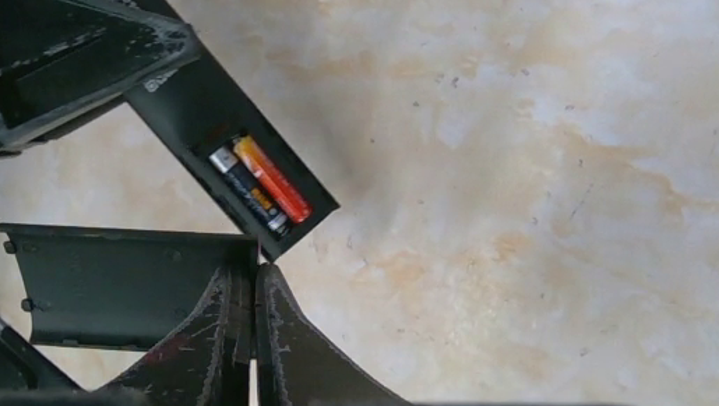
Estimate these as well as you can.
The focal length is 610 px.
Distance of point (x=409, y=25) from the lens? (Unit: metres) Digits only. 0.273
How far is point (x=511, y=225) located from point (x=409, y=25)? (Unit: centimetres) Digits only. 9.7
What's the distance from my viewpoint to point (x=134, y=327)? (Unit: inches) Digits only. 5.8
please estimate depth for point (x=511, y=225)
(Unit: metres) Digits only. 0.264
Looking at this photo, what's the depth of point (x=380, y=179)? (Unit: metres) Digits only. 0.284
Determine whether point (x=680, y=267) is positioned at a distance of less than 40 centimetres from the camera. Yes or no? Yes
